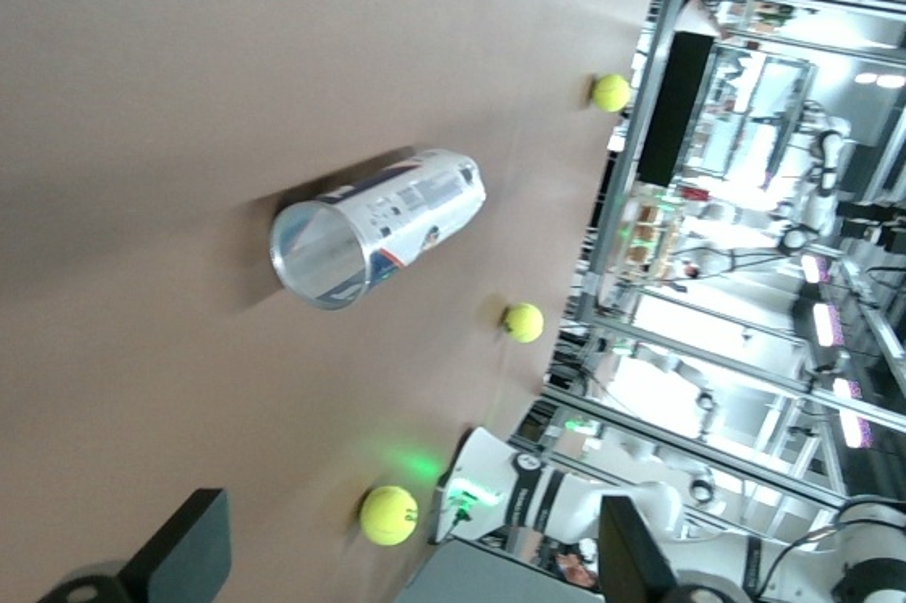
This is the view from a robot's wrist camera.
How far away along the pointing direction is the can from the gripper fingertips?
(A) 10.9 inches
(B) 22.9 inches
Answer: (A) 10.9 inches
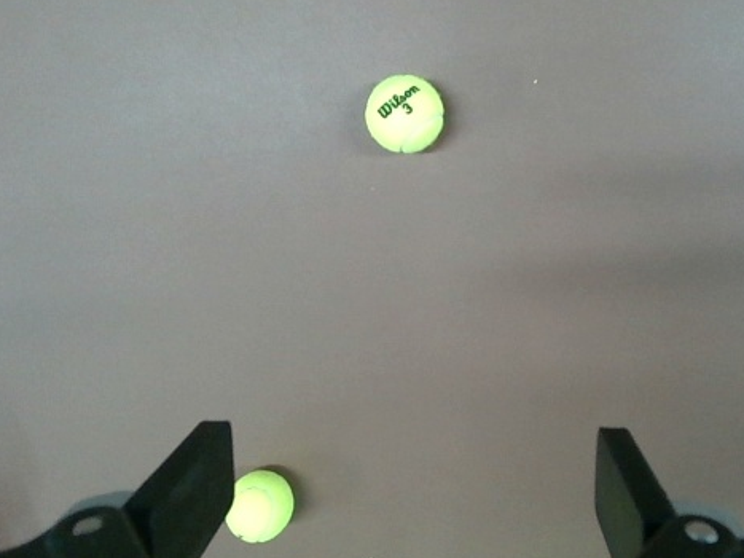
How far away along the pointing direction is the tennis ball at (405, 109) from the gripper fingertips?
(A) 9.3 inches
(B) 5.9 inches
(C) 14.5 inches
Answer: (C) 14.5 inches
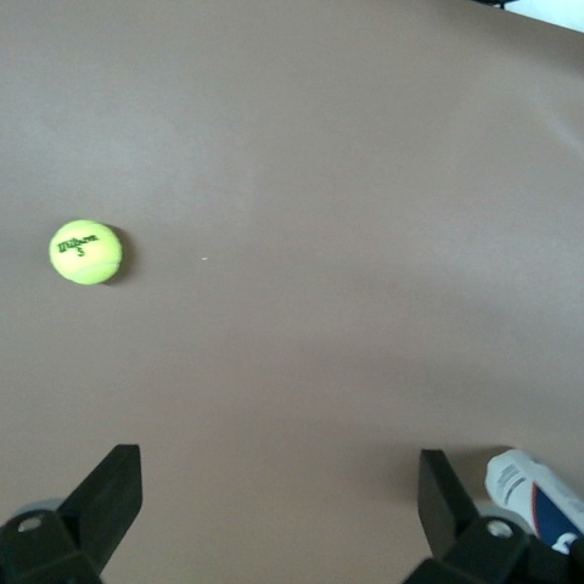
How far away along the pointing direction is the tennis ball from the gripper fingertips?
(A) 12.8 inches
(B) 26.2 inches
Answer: (A) 12.8 inches
